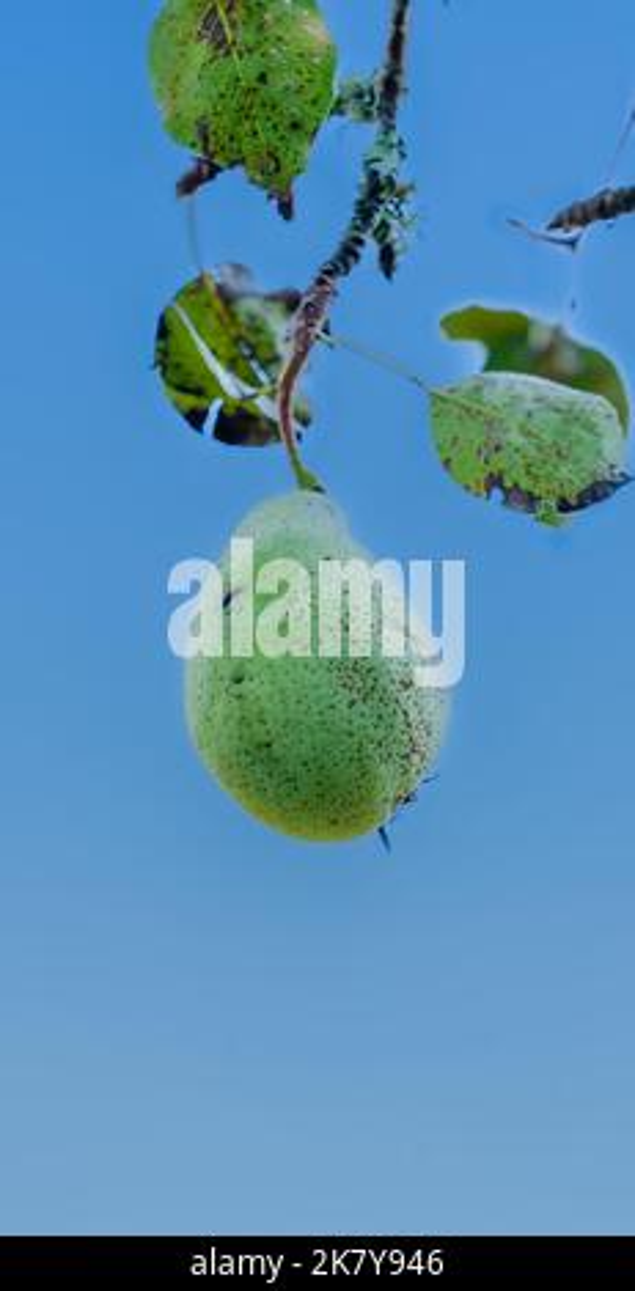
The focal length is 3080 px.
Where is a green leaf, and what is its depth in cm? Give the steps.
Location: (529, 443)
Edge pixels: (432, 413), (622, 471)
Size in the image = sqrt((622 - 432)**2 + (471 - 413)**2) = 199 px
Actual size ~ 5.3 cm
Distance = focal length * actual size / size in the image = 3080 * 5.3 / 199 = 82.0 cm
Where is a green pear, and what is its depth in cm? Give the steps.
Location: (312, 693)
Edge pixels: (276, 498), (342, 839)
Size in the image = sqrt((342 - 276)**2 + (839 - 498)**2) = 347 px
Actual size ~ 9.2 cm
Distance = focal length * actual size / size in the image = 3080 * 9.2 / 347 = 81.7 cm
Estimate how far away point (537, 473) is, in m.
0.81
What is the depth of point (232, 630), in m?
0.83
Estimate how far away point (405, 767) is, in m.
0.83
